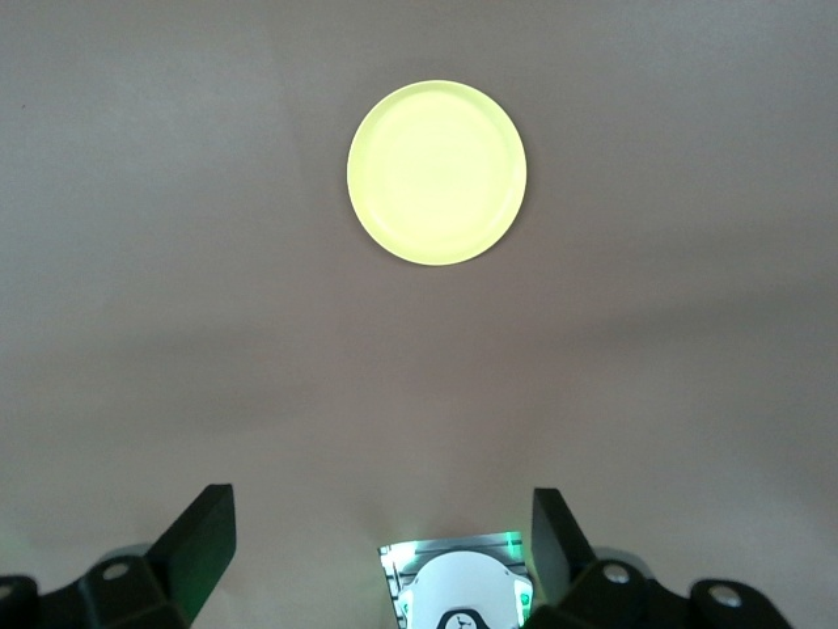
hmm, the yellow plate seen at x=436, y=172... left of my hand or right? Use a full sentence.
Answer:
The yellow plate seen at x=436, y=172 is positioned to the gripper's right.
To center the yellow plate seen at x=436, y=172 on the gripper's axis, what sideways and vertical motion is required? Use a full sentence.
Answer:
To line the gripper up with the yellow plate seen at x=436, y=172 in its own frame, it should move 30 mm right and 167 mm up.
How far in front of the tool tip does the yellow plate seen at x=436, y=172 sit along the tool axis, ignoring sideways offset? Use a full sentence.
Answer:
The approach depth from the fingertips to the yellow plate seen at x=436, y=172 is about 392 mm.
